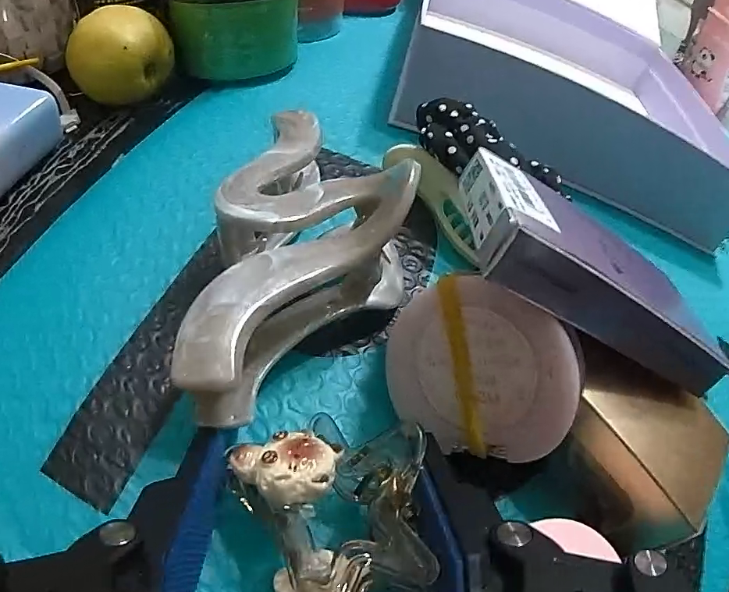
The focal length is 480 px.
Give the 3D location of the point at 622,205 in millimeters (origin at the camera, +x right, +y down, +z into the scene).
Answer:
(148, -52, 242)

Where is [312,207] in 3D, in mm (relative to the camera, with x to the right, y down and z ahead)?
(-14, -25, 132)

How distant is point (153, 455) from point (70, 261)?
8.2cm

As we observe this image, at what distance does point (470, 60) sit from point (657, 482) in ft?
0.619

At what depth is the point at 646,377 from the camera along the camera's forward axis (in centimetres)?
12.2

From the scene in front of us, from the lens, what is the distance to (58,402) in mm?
117

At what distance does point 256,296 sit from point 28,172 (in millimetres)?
153

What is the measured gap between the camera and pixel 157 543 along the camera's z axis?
0.231ft

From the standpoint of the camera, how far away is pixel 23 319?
0.430 feet

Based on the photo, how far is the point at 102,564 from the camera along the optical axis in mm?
61

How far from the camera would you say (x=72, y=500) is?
10.1 centimetres

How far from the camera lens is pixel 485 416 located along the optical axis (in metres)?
0.118

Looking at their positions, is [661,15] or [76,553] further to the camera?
[661,15]

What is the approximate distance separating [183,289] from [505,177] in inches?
4.16

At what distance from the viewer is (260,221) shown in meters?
0.127

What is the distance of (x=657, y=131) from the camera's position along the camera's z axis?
20.3cm

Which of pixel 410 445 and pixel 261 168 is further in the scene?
pixel 261 168

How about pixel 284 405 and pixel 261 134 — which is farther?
pixel 261 134

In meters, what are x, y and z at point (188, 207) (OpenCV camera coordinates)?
(-0.068, -0.035, 0.175)

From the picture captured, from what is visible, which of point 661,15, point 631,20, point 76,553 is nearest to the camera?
point 76,553

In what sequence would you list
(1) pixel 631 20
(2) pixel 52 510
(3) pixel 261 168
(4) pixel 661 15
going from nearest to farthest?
1. (2) pixel 52 510
2. (3) pixel 261 168
3. (1) pixel 631 20
4. (4) pixel 661 15

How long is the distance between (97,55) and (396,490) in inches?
8.71

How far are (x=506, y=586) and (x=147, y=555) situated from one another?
0.062 metres
